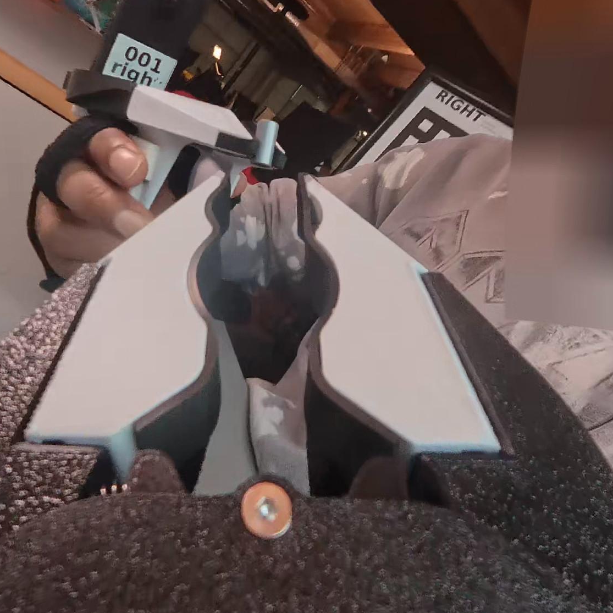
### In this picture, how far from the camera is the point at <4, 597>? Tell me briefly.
Approximately 1.9 inches.

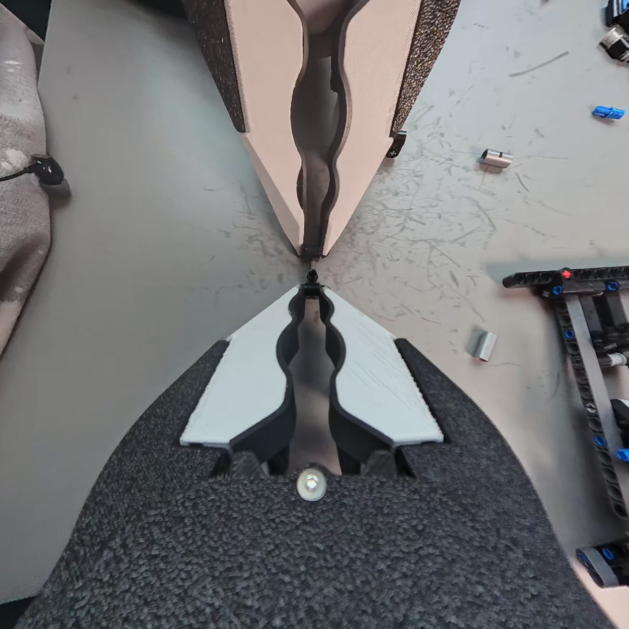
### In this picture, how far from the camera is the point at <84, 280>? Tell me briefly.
Approximately 6.0 inches.

